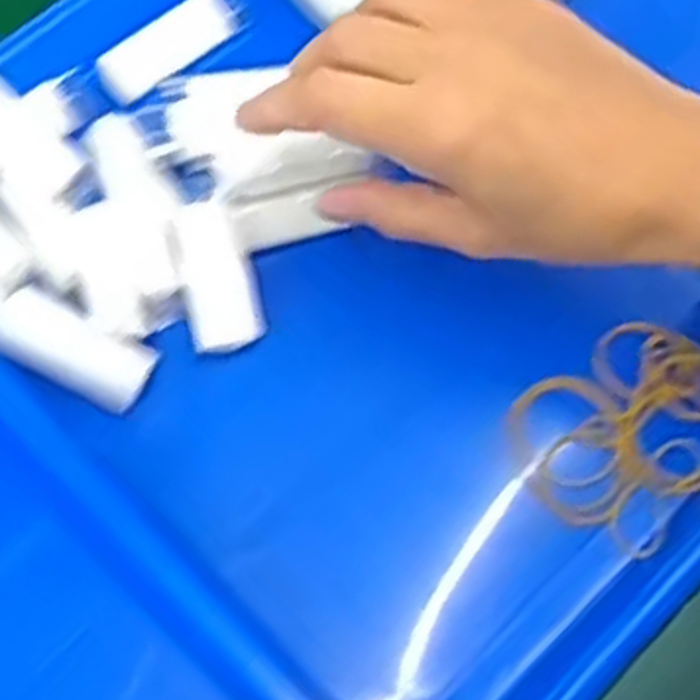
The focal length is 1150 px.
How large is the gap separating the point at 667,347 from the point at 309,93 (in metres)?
0.168

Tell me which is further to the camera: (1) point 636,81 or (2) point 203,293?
(2) point 203,293

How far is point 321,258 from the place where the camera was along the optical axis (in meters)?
0.441

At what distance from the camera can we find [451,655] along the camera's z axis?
1.261 ft

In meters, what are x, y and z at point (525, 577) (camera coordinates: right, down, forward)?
(0.061, 0.078, 0.396)

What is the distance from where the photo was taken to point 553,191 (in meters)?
0.355

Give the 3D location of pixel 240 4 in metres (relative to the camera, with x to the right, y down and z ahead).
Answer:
(-0.046, -0.146, 0.484)

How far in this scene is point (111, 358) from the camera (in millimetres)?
417

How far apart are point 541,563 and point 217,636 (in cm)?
11.5

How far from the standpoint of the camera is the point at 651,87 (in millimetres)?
363

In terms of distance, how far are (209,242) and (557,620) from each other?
186 mm

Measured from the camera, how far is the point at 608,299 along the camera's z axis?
43.7 centimetres

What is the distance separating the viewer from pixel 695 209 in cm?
34.8

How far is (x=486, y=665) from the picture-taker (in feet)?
1.253

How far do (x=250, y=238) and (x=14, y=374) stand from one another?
0.100 m

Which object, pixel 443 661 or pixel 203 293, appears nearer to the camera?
pixel 443 661

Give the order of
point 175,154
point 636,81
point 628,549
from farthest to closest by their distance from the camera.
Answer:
point 175,154 > point 628,549 > point 636,81

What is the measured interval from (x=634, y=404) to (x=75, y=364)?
0.204 m

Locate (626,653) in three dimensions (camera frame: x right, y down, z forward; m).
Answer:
(0.094, 0.104, 0.391)

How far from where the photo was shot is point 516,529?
15.81 inches

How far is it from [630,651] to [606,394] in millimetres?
92

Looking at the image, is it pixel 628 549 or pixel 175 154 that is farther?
pixel 175 154

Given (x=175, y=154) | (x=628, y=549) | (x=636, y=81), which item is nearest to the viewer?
(x=636, y=81)
